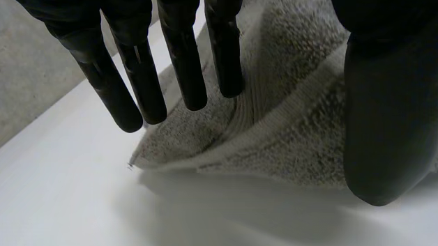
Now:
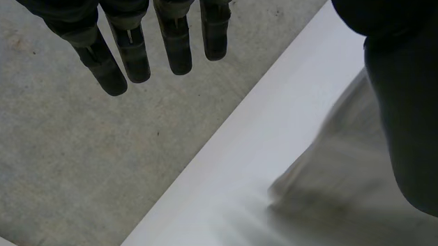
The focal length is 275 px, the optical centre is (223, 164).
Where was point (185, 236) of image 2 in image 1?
[22, 180]
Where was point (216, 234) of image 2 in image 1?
[59, 171]
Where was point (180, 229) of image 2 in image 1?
[17, 175]
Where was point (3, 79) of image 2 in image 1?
out of view
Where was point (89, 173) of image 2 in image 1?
out of view
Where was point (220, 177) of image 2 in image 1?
[75, 121]
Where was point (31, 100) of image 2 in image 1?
out of view
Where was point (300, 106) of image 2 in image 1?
[165, 59]
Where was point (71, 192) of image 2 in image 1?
out of view
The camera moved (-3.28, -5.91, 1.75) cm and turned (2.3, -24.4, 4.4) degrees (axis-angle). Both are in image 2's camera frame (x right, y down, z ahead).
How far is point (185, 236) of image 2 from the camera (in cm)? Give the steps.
Same point in image 1: (22, 180)
Lens distortion: small
Without the rotation = (22, 180) rotated by (-2.3, 24.4, -4.4) degrees = (167, 196)
Shift in y = 196 - 236 = -40 px
Pixels from centre = 196 - 164 = 32 px
Depth = (focal length * move down - pixels from centre * move ahead) / shift = (275 * (-5.91) - 32 * 1.75) / (-40) = (-1625.25 - 56) / (-40) = -1681.25 / (-40) = 42.0 cm
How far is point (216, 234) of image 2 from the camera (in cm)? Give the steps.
Same point in image 1: (59, 171)
Lens distortion: small
Without the rotation = (59, 171) rotated by (-2.3, 24.4, -4.4) degrees = (193, 187)
Shift in y = 187 - 234 = -47 px
Pixels from centre = 187 - 164 = 23 px
Depth = (focal length * move down - pixels from centre * move ahead) / shift = (275 * (-5.91) - 23 * 1.75) / (-47) = (-1625.25 - 40.25) / (-47) = -1665.5 / (-47) = 35.4 cm
